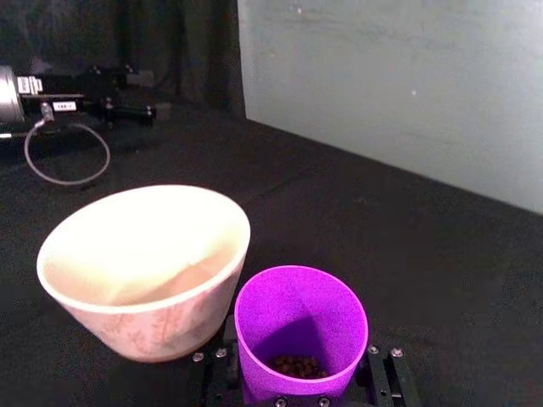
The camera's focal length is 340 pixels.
Please identify which of the bowl near (143, 266) and the cup near (300, 327) is nearest the camera.
Answer:
The cup sits closer.
Pixel (290, 95) and pixel (501, 75): which one is nearer to the camera?
Answer:
Pixel (501, 75) is the nearer one.
Is pixel (121, 56) further away from the camera than pixel (465, 352)? Yes or no?
Answer:
Yes
How far off is pixel (39, 310) from whoever took this picture?
Answer:
It's 0.255m away.
